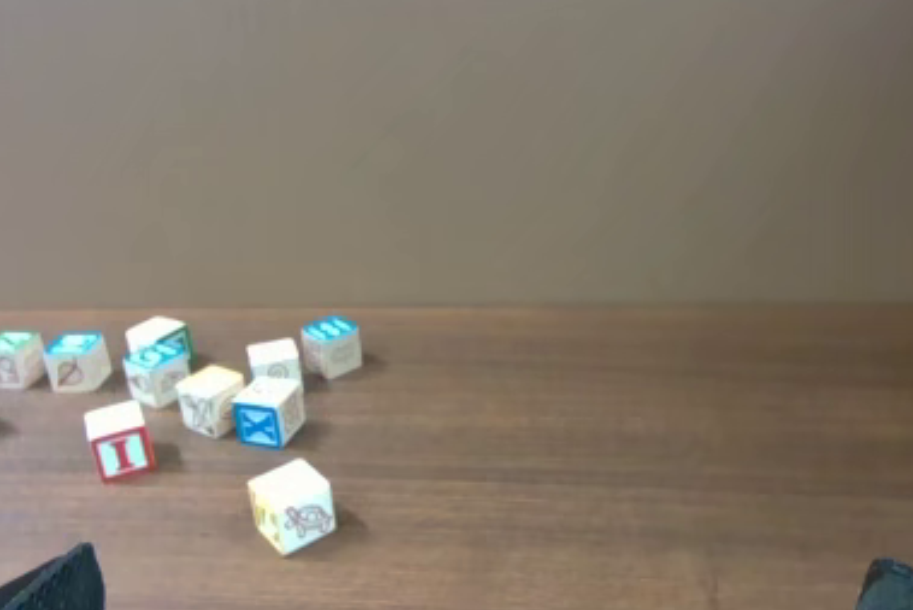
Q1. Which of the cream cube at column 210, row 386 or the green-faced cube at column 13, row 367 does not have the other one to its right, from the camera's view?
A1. the cream cube

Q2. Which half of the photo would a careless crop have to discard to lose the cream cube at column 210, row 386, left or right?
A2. left

